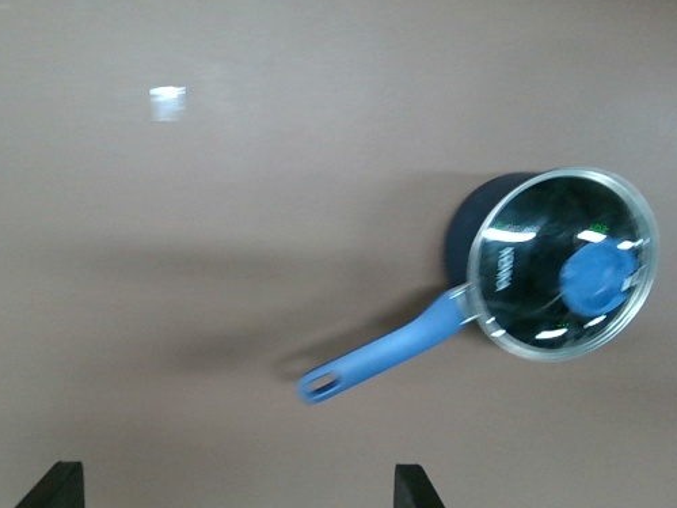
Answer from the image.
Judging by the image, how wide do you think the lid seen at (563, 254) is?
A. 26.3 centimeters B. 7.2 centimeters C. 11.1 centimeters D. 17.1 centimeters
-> D.
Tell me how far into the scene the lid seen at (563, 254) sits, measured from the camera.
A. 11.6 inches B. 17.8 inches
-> B.
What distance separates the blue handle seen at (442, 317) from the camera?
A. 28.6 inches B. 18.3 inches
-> B.
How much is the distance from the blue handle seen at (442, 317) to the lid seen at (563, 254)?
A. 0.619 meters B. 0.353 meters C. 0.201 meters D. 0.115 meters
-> D.
